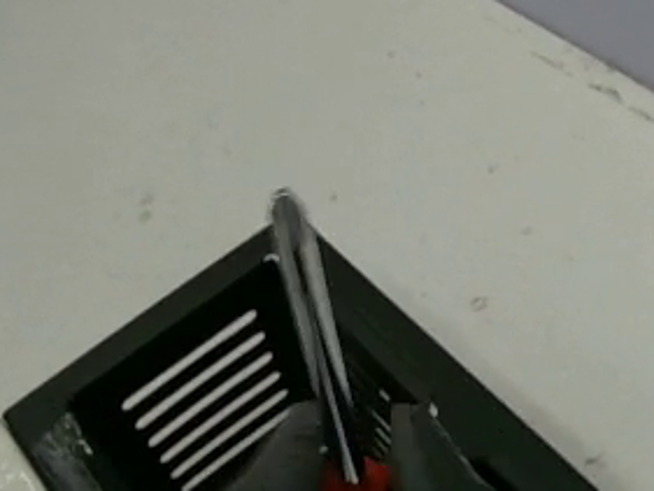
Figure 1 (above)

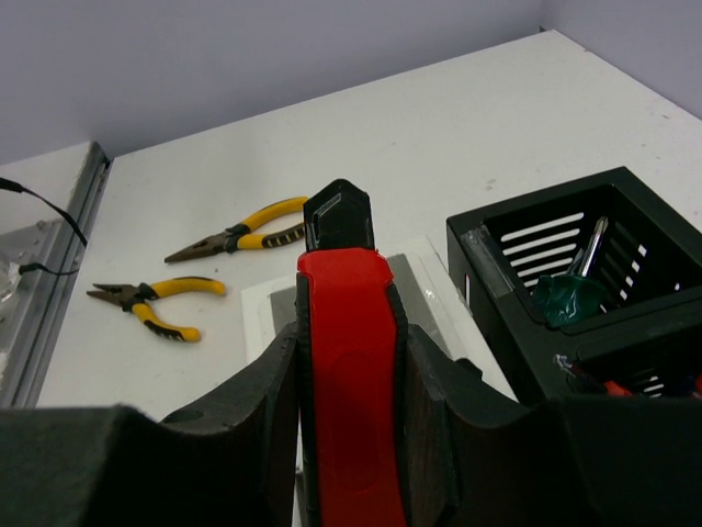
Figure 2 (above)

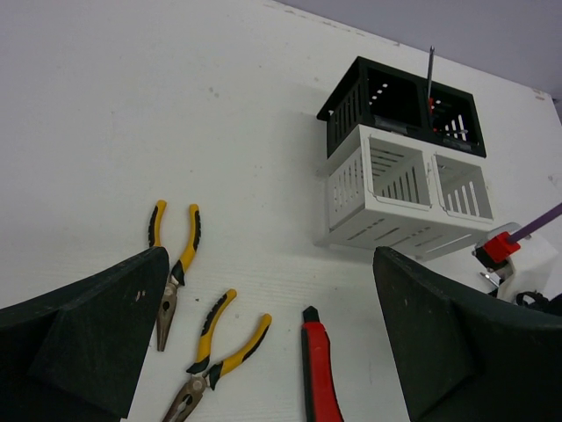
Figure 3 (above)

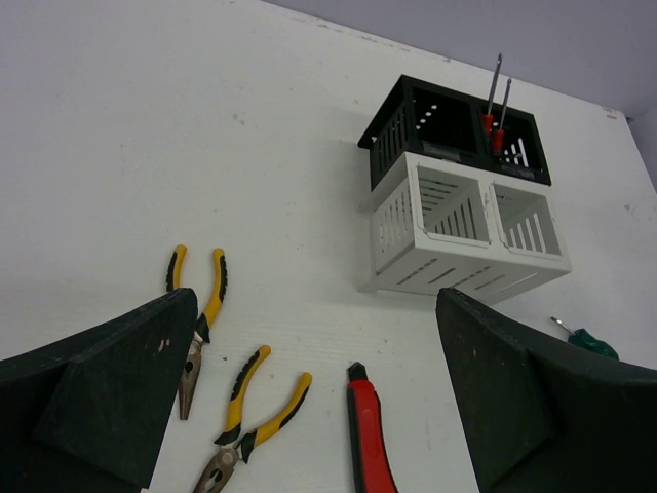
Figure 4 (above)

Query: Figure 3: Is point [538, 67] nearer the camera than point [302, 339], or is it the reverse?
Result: point [302, 339]
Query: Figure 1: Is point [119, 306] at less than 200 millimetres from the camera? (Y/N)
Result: N
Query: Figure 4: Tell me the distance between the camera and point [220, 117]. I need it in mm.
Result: 495 millimetres
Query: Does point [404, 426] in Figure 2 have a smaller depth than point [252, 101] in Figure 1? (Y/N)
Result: Y
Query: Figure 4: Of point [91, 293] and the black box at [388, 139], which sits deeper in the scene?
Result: the black box at [388, 139]
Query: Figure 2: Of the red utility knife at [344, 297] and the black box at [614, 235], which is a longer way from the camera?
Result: the black box
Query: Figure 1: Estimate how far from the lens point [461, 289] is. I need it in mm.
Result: 419 millimetres
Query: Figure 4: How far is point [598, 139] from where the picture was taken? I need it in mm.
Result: 762 millimetres
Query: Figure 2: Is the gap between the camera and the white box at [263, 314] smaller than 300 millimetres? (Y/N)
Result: Y
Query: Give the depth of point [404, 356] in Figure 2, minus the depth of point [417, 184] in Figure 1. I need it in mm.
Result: -347 millimetres
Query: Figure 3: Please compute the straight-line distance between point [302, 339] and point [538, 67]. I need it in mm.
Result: 783 millimetres
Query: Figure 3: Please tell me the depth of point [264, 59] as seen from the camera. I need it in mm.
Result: 551 millimetres
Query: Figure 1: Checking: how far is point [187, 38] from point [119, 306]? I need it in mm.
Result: 197 millimetres
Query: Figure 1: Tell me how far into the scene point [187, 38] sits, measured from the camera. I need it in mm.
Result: 561 millimetres
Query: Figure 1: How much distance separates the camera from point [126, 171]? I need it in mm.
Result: 498 millimetres
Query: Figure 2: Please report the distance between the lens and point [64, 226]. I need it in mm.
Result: 522 millimetres
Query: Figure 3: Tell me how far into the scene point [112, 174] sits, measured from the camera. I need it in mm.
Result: 405 millimetres
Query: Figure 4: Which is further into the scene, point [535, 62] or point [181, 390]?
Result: point [535, 62]
